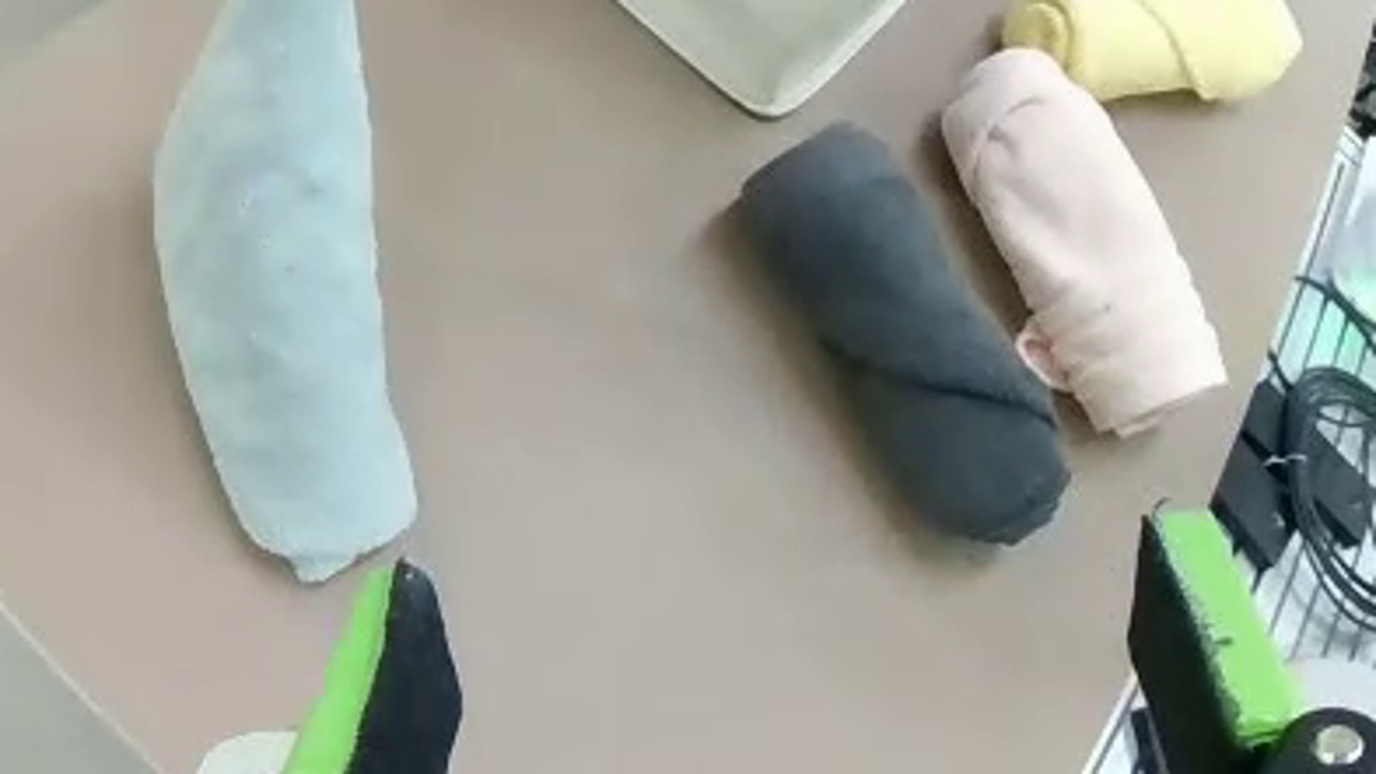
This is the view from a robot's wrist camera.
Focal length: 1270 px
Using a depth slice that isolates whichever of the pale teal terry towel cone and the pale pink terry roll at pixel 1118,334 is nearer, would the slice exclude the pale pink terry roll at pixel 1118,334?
Yes.

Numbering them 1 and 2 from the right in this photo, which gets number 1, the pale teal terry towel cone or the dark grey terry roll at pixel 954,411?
The dark grey terry roll.

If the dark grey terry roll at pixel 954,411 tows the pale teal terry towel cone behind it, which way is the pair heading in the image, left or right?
Right.

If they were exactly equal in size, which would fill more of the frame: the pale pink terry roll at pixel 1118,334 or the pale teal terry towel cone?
The pale teal terry towel cone.

